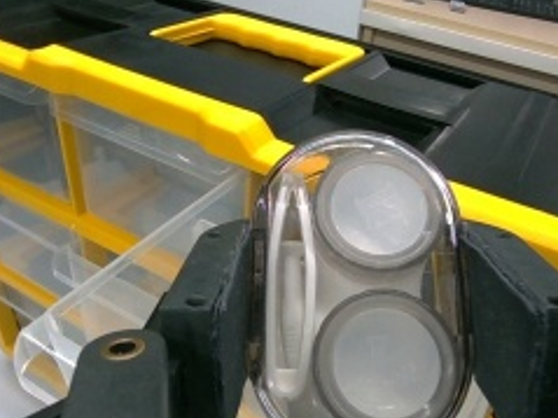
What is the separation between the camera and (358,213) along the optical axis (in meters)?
0.101

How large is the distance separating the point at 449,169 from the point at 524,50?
1150 mm

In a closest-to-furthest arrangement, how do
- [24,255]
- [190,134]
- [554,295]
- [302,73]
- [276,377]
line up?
[554,295] < [276,377] < [190,134] < [302,73] < [24,255]

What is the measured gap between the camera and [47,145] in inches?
11.82

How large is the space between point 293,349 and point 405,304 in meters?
0.022

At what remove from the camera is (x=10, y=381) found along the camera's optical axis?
45.9cm

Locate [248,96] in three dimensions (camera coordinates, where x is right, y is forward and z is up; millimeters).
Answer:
(-13, 229, 50)

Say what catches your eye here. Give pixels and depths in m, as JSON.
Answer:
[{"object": "drawer", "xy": [108, 300], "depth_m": 0.166}, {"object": "keyboard", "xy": [521, 3], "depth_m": 1.399}]

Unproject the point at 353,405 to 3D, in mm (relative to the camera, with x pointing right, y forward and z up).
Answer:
(13, 88, -35)

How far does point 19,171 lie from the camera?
0.333 m

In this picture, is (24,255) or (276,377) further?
(24,255)

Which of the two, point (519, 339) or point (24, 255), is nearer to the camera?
point (519, 339)

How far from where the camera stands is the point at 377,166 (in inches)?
4.17

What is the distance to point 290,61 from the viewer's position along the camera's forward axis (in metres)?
0.321

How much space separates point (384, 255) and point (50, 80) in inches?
8.62

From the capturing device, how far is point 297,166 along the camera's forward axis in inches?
4.33

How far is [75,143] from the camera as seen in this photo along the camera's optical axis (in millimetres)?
283

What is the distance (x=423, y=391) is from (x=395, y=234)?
0.029 m
